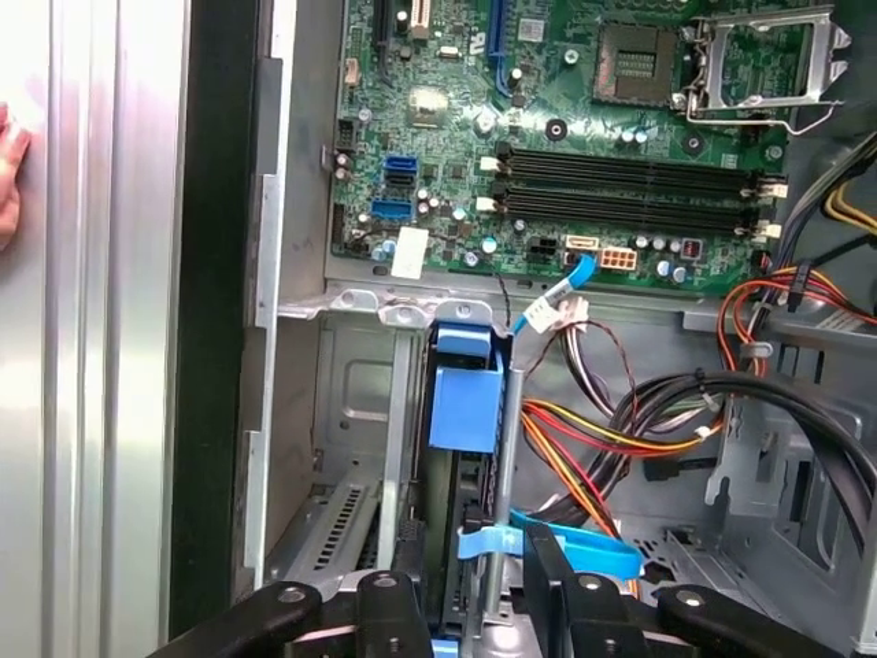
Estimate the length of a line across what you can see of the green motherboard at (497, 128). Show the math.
Actual size ≈ 24.2 cm
Edge pixels: (338, 117), (784, 149)
Size in pixels = √((784 - 338)² + (149 - 117)²) = 447 px
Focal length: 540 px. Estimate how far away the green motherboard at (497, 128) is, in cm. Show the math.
Depth = focal length × actual size / size in pixels = 540 × 24.2 / 447 = 29.2 cm
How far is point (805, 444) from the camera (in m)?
0.316
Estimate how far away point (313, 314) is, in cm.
17.2
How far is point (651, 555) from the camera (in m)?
0.307
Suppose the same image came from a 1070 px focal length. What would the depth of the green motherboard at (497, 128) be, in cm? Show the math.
Depth = focal length × actual size / size in pixels = 1070 × 24.2 / 447 = 57.9 cm
